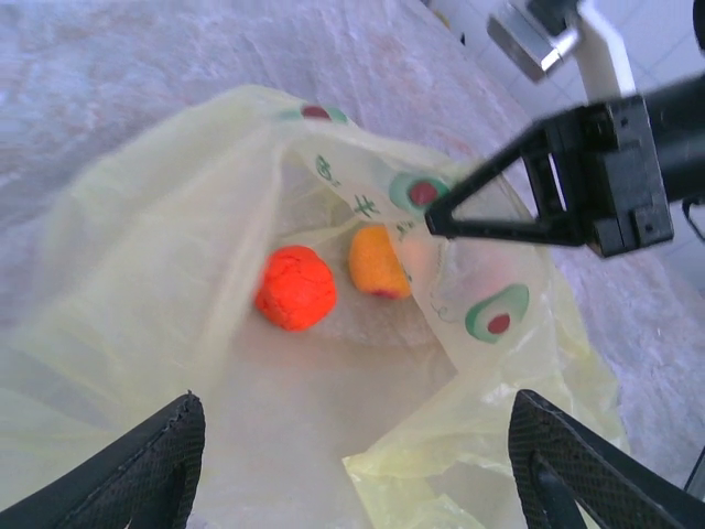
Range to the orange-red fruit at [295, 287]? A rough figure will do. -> The camera is 297 mm from the orange-red fruit at [295, 287].
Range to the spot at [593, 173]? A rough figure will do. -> The camera is 190 mm from the spot at [593, 173].
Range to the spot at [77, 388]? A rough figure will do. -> The camera is 264 mm from the spot at [77, 388].
